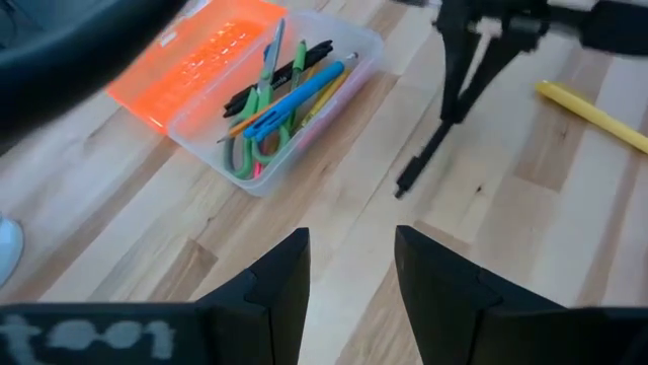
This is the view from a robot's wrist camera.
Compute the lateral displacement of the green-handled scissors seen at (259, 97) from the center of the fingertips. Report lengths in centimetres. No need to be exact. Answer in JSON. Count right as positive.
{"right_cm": -8}

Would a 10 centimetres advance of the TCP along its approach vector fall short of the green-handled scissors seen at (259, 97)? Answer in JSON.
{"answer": true}

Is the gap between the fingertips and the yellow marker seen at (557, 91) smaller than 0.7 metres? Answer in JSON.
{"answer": true}

